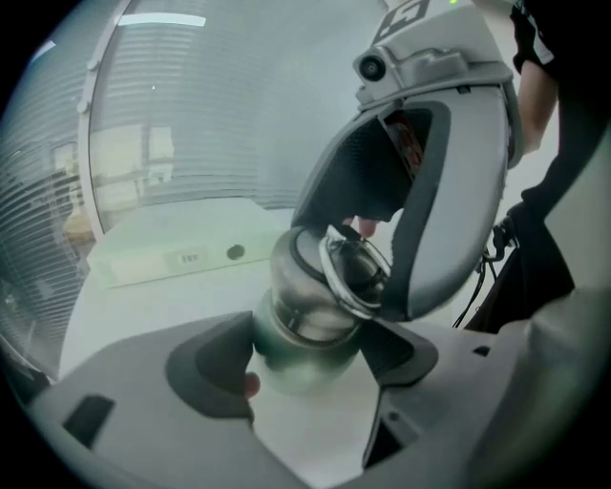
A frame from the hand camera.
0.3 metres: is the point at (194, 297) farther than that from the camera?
no
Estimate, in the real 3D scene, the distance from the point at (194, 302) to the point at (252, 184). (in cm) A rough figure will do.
approx 41 centimetres
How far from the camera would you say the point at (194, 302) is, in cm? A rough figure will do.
15 centimetres.
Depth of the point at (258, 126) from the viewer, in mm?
About 355 millimetres from the camera.
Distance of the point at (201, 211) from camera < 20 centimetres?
no
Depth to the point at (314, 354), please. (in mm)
46 millimetres from the camera.
